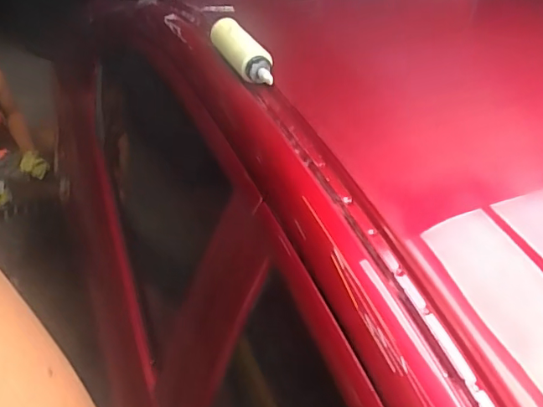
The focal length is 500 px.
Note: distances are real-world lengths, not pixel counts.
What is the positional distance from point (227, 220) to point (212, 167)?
1383mm

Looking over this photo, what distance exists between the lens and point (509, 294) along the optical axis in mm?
1122

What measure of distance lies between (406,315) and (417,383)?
0.068m

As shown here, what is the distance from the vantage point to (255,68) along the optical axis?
2.491 ft

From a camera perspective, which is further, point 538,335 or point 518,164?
point 538,335

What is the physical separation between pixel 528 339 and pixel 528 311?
0.203 feet

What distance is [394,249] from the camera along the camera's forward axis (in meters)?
0.536

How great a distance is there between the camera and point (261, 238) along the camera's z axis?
2.067 feet

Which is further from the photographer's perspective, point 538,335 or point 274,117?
point 538,335

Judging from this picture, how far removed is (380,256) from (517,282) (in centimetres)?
73.9

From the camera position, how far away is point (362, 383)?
539mm

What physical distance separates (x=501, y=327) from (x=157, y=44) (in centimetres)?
104.8

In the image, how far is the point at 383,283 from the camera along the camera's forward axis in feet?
1.714

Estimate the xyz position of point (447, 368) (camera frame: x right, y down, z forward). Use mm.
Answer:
(158, 148, 451)

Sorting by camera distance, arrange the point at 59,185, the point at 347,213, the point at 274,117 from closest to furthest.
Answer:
the point at 347,213, the point at 274,117, the point at 59,185

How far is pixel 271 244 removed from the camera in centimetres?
60.4

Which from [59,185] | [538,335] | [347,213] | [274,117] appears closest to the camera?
[347,213]

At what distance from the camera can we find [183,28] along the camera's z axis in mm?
1114

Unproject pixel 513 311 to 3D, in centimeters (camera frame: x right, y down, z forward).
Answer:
(54.0, 24.2, 111.7)

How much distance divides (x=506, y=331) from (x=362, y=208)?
0.731m

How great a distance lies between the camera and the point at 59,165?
8.873ft

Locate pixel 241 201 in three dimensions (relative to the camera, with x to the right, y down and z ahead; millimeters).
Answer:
(-40, -3, 677)

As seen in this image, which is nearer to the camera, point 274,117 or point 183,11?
point 274,117
